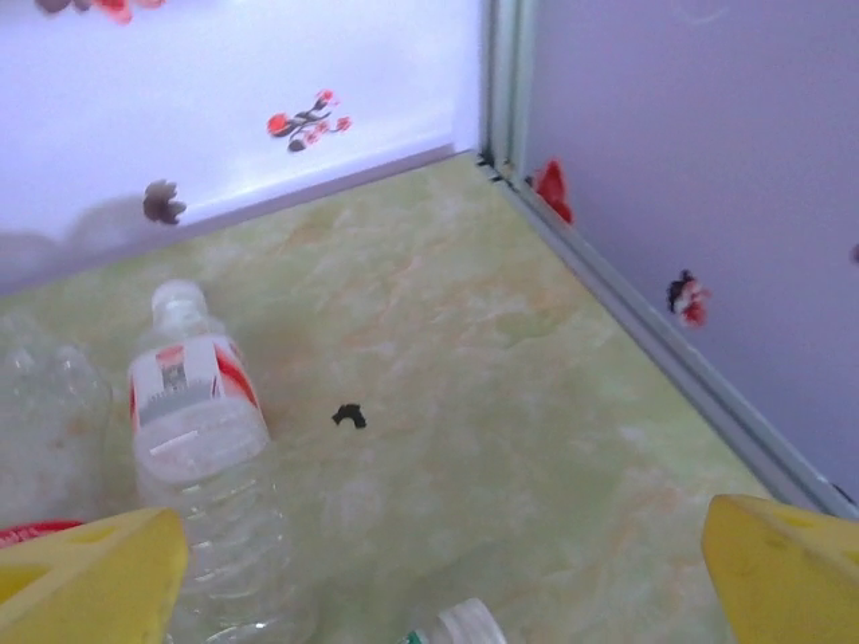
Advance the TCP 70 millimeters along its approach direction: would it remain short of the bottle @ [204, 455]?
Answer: yes
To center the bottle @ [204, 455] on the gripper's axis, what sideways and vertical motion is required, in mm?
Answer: left: 116 millimeters and down: 97 millimeters
